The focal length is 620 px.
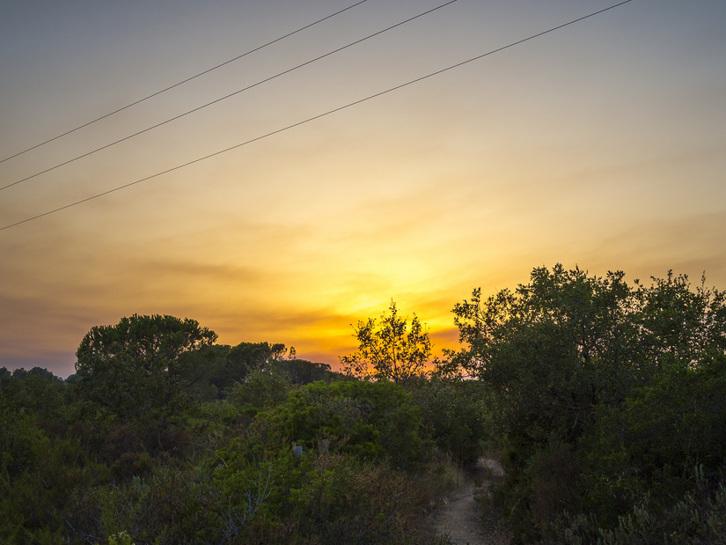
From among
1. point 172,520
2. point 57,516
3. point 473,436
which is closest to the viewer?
point 172,520

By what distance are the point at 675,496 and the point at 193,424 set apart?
57.5 ft

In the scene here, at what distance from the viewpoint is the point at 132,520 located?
568 cm

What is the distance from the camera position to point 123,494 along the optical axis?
280 inches

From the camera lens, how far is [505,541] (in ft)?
41.7

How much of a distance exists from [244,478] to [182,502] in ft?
2.16

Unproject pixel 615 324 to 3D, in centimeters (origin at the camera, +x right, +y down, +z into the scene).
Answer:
(588, 125, 1402)

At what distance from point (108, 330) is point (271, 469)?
94.1 feet

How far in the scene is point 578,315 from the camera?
1399 centimetres

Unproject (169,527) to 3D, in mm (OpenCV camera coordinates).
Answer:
(-1677, 2256, 5524)

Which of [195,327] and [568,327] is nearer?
[568,327]

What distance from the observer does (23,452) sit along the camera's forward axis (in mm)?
12161

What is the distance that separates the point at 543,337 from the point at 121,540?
1129 centimetres

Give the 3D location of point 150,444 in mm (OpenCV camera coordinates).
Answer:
(-6135, 5067, 18474)

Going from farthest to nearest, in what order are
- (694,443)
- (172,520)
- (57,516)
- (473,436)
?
(473,436), (694,443), (57,516), (172,520)

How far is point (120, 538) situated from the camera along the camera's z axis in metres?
4.13

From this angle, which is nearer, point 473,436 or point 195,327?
point 473,436

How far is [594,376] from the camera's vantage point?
43.6ft

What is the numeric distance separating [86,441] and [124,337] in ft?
53.0

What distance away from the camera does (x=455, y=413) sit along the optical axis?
2479 centimetres

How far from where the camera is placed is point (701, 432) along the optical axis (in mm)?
9703

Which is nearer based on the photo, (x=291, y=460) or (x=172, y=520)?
(x=172, y=520)

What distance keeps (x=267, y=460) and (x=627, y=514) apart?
244 inches
